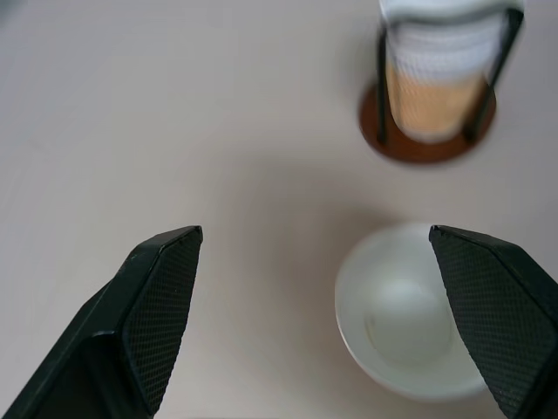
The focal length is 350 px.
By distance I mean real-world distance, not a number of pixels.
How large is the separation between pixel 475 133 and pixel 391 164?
64mm

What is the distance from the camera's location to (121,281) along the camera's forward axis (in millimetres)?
67

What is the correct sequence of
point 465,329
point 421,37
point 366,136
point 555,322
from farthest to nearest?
point 366,136 > point 421,37 > point 465,329 > point 555,322

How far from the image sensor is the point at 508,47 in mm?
197

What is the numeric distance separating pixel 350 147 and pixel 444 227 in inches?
7.48

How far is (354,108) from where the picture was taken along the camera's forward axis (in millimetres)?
293

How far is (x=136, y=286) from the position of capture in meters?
0.065

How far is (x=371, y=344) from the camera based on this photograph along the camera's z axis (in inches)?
8.23

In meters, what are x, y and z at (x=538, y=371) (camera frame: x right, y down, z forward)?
(0.047, 0.029, 0.062)

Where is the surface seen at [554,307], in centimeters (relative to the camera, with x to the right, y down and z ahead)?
(4.9, 1.7, 6.0)

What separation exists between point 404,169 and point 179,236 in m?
0.219

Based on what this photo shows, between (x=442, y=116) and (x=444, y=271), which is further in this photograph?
(x=442, y=116)

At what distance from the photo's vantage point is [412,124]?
0.832 ft

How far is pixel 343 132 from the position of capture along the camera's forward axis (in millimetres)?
287

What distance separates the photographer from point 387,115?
272mm

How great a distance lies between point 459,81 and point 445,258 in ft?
0.537

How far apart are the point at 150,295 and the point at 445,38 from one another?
0.650 feet

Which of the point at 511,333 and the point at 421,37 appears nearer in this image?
the point at 511,333

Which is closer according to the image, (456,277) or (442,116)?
(456,277)

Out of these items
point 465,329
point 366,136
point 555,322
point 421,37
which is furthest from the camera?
point 366,136

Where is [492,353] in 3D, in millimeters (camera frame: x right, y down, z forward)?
(47, 32, 75)

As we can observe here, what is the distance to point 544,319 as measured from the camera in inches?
2.37

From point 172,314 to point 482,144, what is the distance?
0.262m
